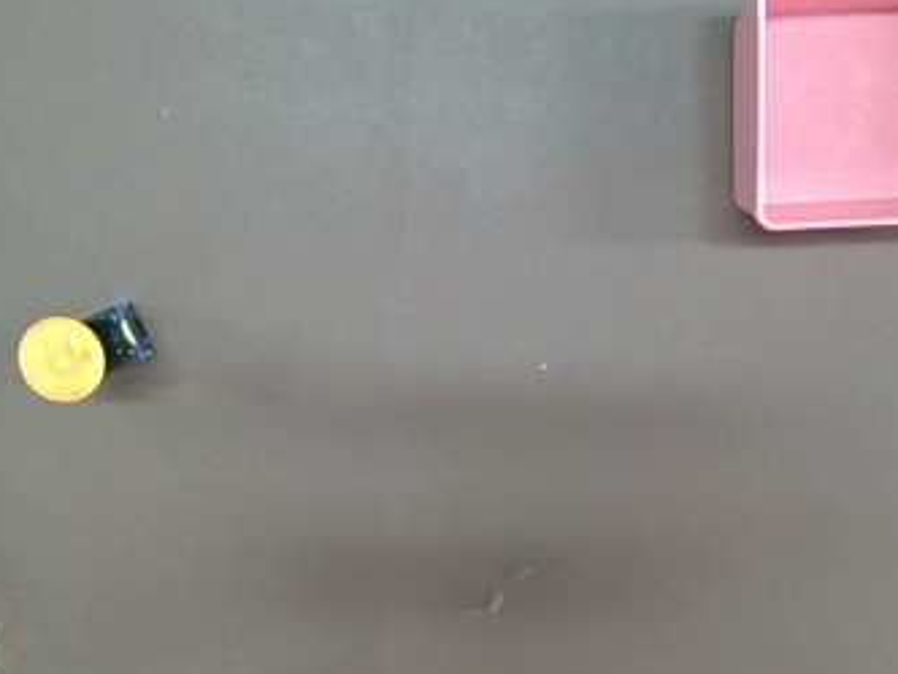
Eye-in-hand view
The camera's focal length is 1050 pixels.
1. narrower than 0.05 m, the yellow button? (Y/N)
Y
